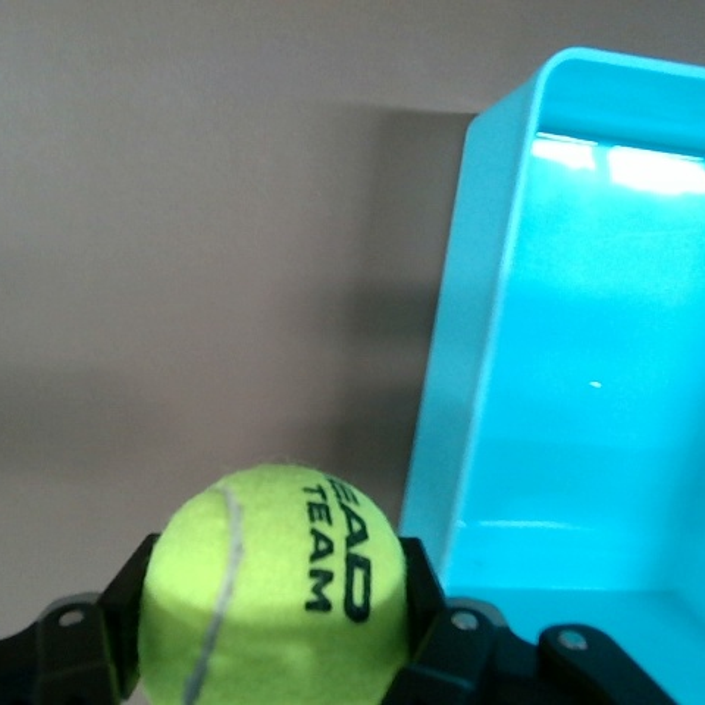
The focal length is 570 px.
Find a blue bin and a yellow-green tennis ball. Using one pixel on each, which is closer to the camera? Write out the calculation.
Blue bin: at (601, 483), depth ~ 38.0 cm
Yellow-green tennis ball: at (273, 595), depth ~ 11.4 cm
Compare the depths: 11.4 < 38.0
Closer to the camera: yellow-green tennis ball
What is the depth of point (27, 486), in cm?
33.3
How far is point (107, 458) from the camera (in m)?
0.334
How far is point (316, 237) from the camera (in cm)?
31.3
